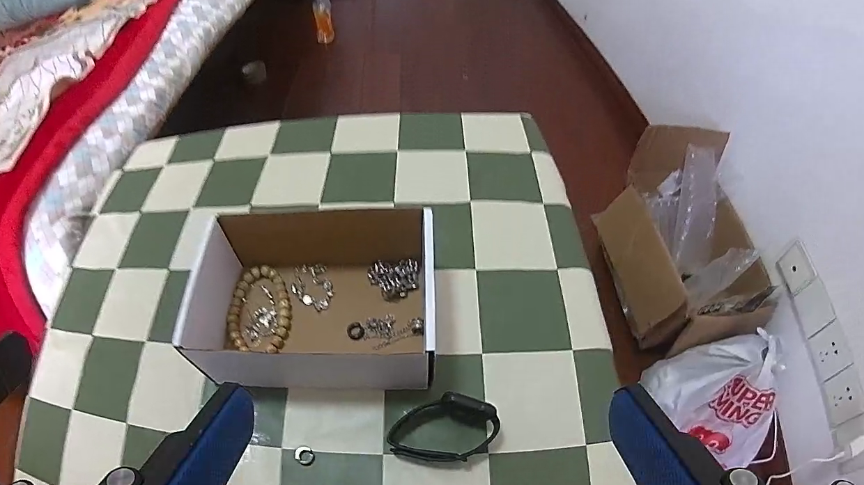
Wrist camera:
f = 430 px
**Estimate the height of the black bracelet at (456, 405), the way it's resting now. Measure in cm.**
It's 3.2 cm tall.

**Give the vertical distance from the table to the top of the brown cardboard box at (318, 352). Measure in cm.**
Its top is 6.9 cm up.

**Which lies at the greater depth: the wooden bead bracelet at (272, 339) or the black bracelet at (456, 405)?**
The more distant is the wooden bead bracelet.

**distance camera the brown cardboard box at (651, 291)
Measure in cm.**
The camera is 71.7 cm from the brown cardboard box at (651, 291).

